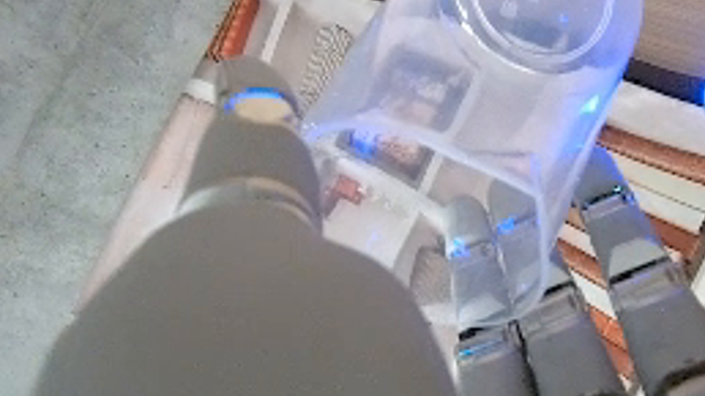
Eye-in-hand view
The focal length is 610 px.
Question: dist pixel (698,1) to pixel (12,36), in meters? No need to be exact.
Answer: 0.88 meters

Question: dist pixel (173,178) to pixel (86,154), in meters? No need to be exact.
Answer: 0.18 meters

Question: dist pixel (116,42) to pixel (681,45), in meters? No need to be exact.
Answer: 0.83 meters

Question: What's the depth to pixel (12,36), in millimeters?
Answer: 934 millimeters

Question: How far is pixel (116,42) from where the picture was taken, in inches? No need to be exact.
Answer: 40 inches

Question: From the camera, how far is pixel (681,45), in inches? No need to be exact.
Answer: 19 inches

